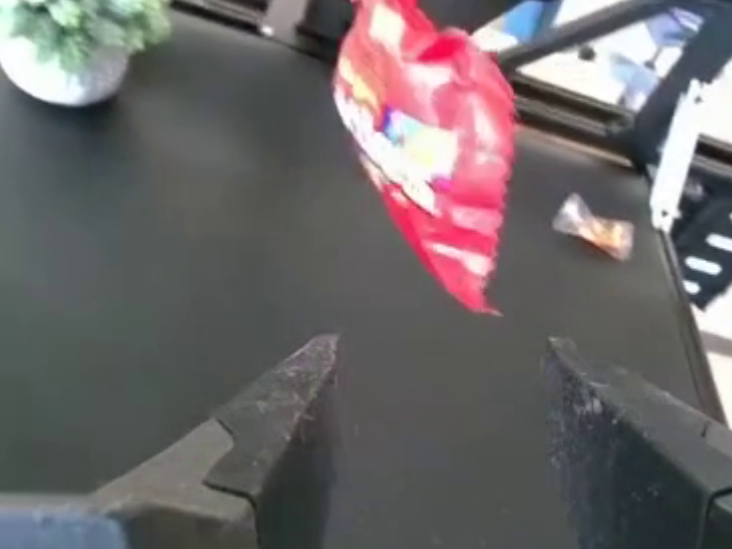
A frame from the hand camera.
From the lens, the packet @ (428, 125) is about 142 millimetres away.
The surface at (386, 429) and the packet @ (428, 125) are 312 millimetres apart.
As the crow flies, the surface at (355, 223) to the surface at (273, 383) is 448 millimetres.
From where the picture was taken, the surface at (386, 429) is about 424 millimetres away.
The surface at (636, 181) and the surface at (355, 223) differ in depth, and the closer of them is the surface at (355, 223).
